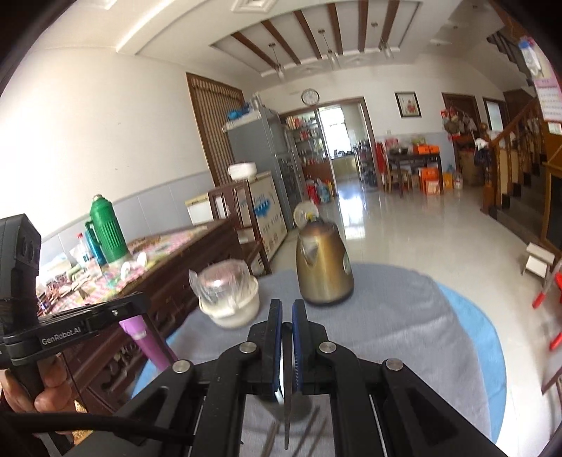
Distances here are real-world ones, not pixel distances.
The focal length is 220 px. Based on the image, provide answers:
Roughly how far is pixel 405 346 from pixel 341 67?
14.785ft

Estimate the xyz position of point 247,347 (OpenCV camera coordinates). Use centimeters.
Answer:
(-1.4, 3.9, 7.7)

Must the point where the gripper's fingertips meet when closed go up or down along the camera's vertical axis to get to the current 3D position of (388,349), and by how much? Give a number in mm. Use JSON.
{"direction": "down", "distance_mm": 172}

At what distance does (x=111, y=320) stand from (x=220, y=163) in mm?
2804

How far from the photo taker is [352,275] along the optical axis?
1.837ft

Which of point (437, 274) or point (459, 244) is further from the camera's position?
point (459, 244)

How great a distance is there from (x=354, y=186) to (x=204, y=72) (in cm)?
375.6

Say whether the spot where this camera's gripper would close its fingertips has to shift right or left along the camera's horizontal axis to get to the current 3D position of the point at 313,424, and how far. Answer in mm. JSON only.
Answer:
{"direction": "right", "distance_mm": 49}

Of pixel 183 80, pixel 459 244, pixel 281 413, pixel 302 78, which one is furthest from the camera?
pixel 302 78

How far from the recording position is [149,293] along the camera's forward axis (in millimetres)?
551

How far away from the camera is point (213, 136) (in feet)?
8.00

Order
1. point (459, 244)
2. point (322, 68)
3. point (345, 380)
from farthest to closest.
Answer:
point (322, 68) > point (459, 244) > point (345, 380)

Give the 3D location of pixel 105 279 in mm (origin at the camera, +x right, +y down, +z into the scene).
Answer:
(-691, 123, 619)

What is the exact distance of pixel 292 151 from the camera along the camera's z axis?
11.552 ft

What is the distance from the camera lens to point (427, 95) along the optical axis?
9.026 ft

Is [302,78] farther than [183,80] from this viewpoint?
Yes

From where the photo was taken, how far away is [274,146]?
2690 mm

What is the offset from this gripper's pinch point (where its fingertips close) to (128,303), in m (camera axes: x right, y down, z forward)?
(-0.129, 0.009, 0.011)

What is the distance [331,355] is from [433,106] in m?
4.93

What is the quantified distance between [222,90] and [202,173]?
5.412 feet

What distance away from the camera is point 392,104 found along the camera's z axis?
3.15 metres

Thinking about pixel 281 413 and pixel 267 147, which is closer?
pixel 281 413

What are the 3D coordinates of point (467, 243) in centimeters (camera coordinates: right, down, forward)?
(176.7, -4.2, 152.6)

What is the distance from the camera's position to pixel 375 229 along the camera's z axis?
2357 millimetres

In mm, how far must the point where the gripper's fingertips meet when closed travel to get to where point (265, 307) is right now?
514

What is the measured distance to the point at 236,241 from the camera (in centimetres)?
102.8

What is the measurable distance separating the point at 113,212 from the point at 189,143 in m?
1.68
